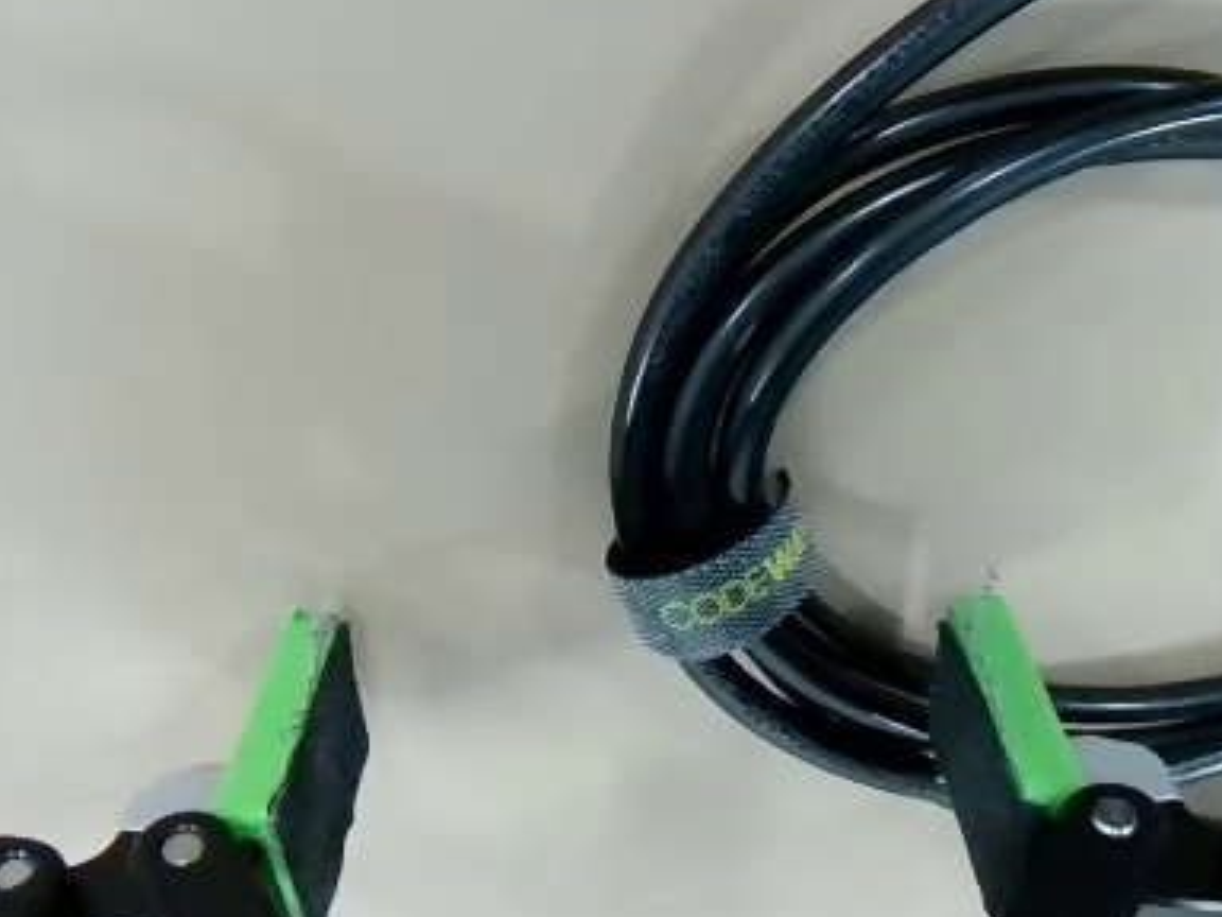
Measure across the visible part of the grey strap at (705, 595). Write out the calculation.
True span ≈ 2.3 cm
Endpoints: (638, 631), (810, 540)
Apparent span = sqrt((810 - 638)^2 + (631 - 540)^2) = 195 px
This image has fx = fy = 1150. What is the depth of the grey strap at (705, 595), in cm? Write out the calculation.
Distance from the camera = focal length * true span / apparent span = 1150 * 2.3 / 195 = 13.6 cm
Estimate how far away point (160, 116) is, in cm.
12.2
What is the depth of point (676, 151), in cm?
12.9
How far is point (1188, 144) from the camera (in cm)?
12.5
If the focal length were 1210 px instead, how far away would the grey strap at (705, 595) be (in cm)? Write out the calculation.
Distance from the camera = focal length * true span / apparent span = 1210 * 2.3 / 195 = 14.3 cm
